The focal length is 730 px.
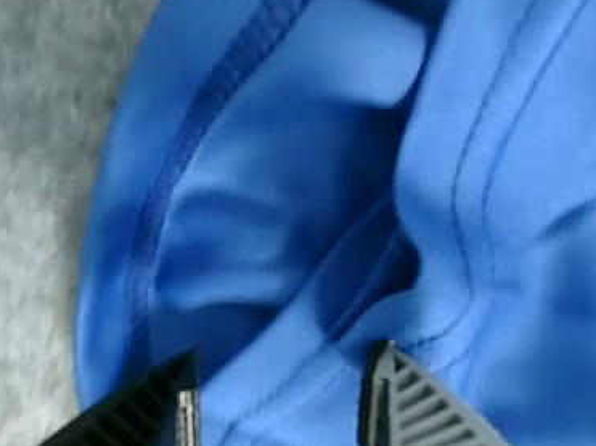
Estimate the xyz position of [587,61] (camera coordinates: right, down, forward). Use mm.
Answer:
(44, -25, 120)

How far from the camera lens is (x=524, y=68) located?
0.12m

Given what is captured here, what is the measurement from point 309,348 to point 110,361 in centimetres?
3.7

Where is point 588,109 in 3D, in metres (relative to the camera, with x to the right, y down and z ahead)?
(0.046, -0.018, 0.123)

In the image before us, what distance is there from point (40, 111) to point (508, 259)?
8.5 centimetres

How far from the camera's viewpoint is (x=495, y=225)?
129 mm

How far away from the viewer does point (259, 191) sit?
4.96 inches

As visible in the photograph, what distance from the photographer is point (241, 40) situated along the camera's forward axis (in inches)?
4.57

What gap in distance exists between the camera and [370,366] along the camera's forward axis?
126mm

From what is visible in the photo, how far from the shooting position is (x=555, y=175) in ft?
0.42

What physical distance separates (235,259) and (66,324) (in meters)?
0.04

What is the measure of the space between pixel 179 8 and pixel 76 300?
0.06 meters

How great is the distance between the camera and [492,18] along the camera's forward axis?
0.12 meters

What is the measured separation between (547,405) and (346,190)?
57mm

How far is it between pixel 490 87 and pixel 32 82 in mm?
74

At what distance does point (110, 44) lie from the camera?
121 mm

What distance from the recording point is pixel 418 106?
0.389 ft

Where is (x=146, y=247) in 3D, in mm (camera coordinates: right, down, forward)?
(-27, 4, 126)
